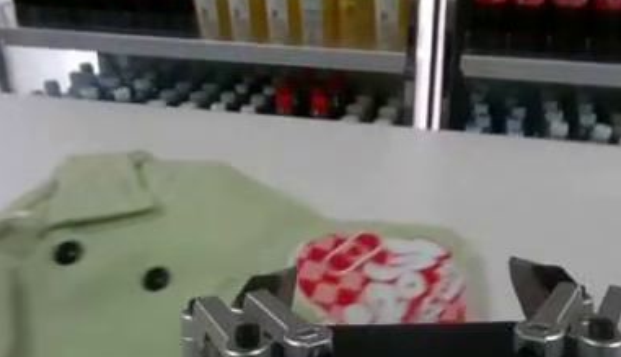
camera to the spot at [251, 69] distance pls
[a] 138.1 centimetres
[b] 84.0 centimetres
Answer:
a
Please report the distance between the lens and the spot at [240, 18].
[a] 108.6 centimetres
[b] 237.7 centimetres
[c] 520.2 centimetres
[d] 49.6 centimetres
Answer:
a
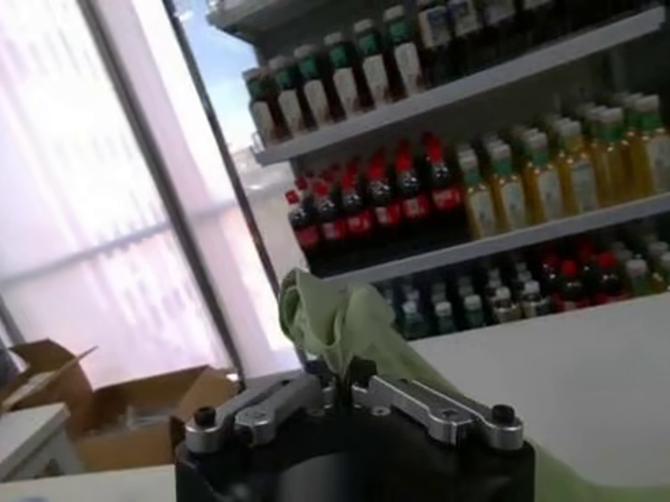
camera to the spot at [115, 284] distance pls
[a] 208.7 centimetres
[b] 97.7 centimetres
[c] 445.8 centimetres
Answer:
a
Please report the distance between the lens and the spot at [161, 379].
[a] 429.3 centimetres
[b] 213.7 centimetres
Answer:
b
